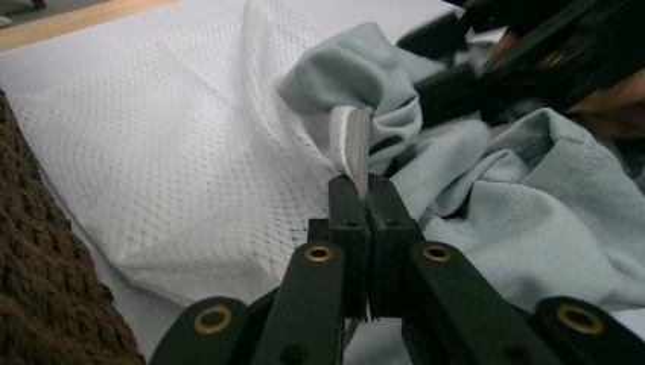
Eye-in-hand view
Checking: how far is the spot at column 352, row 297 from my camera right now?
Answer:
7.8 cm, roughly.
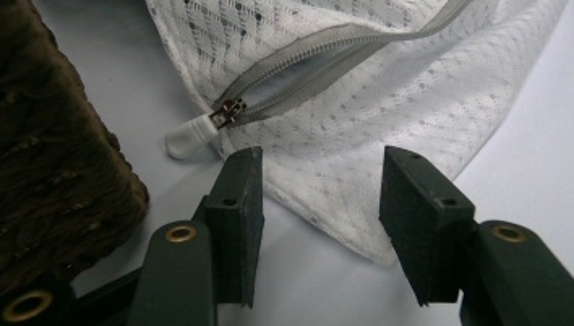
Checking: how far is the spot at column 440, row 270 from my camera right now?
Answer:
6.9 cm, roughly.
